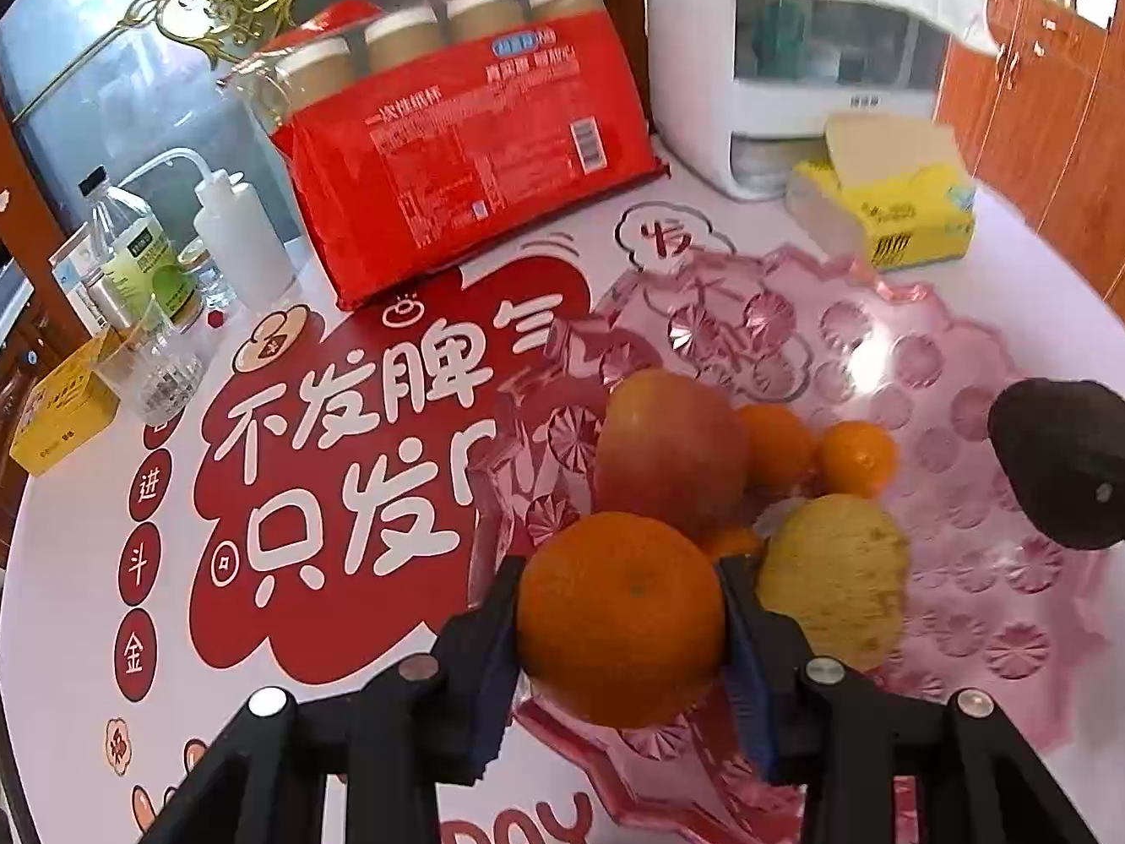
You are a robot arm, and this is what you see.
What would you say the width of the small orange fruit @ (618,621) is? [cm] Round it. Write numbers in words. four centimetres
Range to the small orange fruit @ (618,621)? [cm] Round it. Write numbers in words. nine centimetres
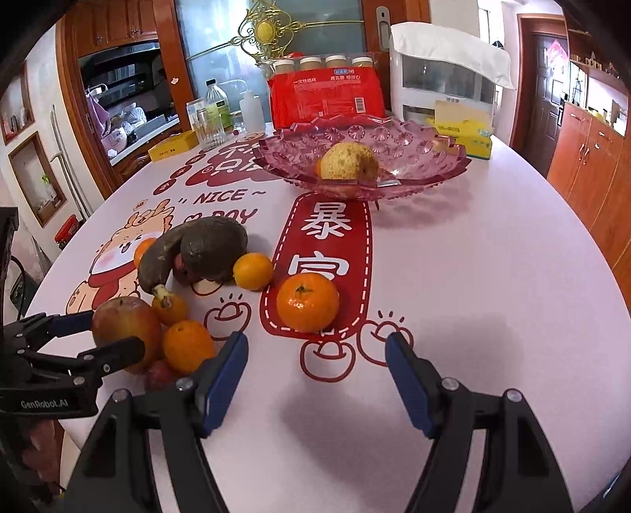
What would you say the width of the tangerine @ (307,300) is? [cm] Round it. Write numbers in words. four centimetres
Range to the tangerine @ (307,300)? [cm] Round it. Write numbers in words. sixteen centimetres
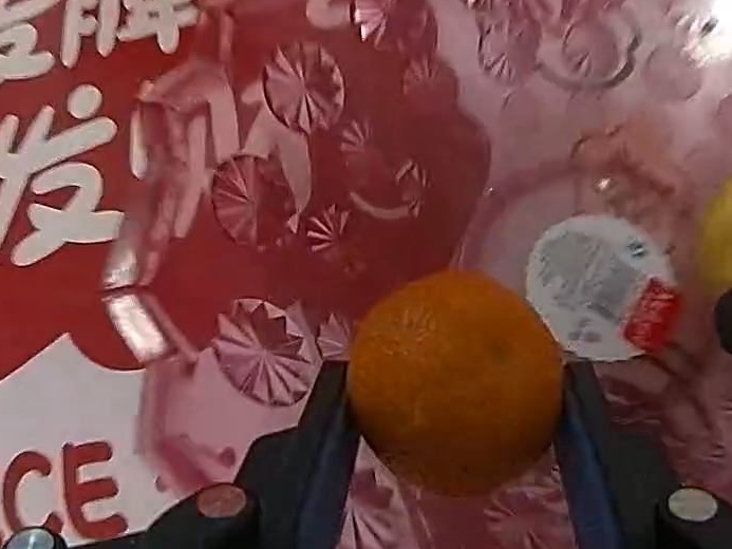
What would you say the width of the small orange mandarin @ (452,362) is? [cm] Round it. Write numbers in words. four centimetres
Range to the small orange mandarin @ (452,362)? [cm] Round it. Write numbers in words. ten centimetres
